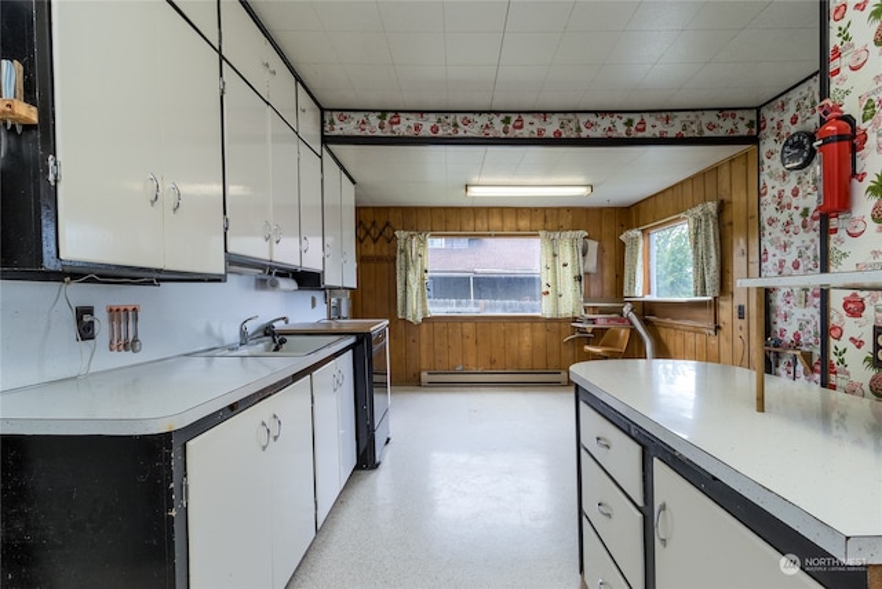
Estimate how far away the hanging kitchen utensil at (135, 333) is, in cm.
152.0
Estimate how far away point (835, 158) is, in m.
1.219
